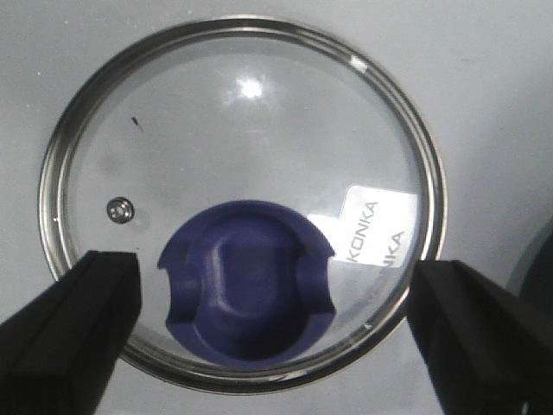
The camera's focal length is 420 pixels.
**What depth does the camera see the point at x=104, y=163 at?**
about 182 millimeters

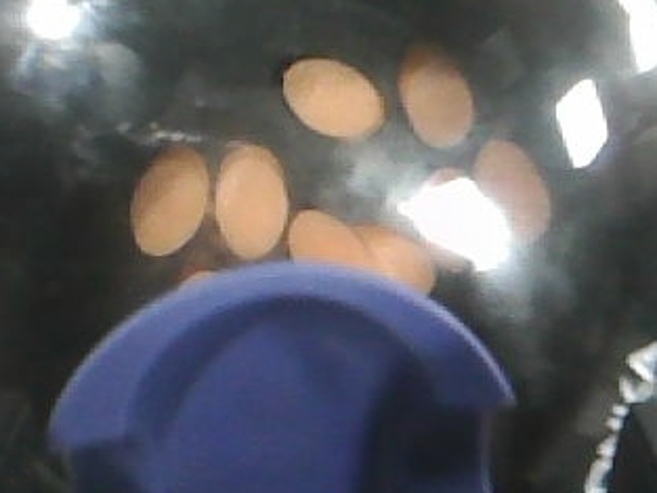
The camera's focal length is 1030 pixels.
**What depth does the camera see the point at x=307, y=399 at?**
about 131 millimeters

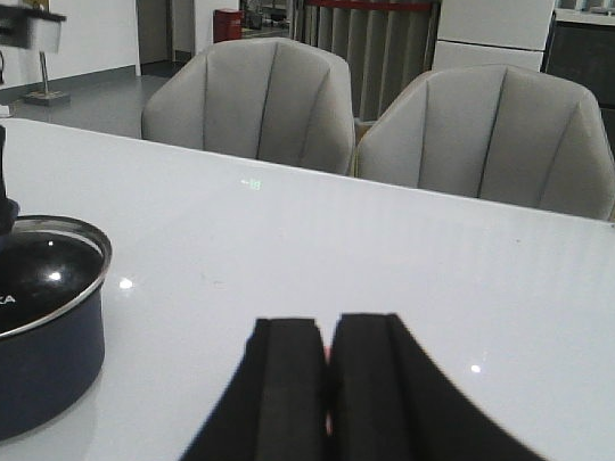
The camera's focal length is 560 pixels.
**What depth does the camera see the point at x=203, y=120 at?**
about 1268 millimeters

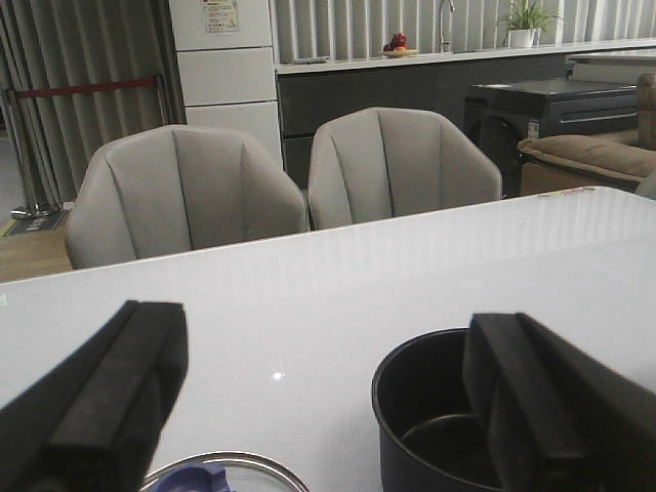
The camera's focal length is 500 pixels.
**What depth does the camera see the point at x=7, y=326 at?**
about 656 millimeters

